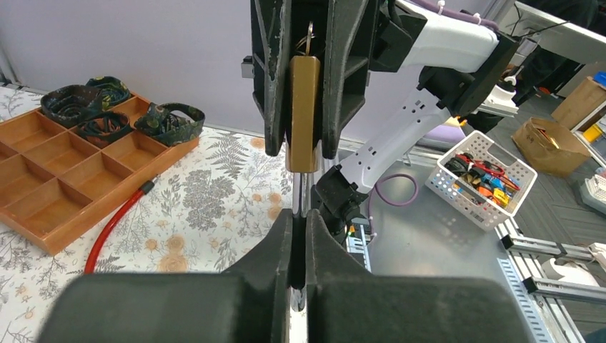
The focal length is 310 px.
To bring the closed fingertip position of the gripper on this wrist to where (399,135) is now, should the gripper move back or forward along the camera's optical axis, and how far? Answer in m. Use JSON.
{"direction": "forward", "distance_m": 0.354}

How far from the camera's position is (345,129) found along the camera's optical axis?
87.3cm

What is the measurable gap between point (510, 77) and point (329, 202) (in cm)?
108.3

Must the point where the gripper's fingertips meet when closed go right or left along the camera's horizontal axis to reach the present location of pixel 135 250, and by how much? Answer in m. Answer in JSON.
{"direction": "left", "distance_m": 0.283}

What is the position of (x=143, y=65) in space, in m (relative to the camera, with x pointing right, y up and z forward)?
(-0.381, 0.260, 0.723)

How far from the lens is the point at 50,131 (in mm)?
604

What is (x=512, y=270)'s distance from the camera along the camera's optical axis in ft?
2.323

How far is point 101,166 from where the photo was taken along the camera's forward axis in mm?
587

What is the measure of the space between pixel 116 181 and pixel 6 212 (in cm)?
16.5

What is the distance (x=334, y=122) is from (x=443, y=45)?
30.6 cm

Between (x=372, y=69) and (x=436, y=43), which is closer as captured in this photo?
(x=372, y=69)

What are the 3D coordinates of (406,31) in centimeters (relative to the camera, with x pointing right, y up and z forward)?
(9.5, 13.3, 28.3)

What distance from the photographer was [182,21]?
659mm

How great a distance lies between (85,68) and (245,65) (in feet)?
2.447

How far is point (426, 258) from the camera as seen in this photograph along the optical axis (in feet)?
2.187

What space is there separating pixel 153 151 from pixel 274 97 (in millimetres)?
605

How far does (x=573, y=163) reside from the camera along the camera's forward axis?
2721 mm

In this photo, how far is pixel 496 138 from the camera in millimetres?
2914

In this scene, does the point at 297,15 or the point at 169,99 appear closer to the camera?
the point at 297,15

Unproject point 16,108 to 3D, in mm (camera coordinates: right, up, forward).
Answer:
(-622, 144, 656)

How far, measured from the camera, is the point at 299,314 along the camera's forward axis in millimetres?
90

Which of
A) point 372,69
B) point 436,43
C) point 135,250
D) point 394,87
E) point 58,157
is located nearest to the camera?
point 372,69

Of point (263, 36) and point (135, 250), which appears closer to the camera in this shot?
point (263, 36)

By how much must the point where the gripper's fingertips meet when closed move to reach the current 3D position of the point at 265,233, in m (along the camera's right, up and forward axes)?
(-0.075, -0.096, 0.455)

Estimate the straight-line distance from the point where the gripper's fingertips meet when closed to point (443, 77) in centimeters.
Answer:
41.4

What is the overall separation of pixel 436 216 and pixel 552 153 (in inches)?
103.64

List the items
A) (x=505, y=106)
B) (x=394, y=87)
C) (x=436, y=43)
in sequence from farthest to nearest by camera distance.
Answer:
(x=505, y=106)
(x=394, y=87)
(x=436, y=43)
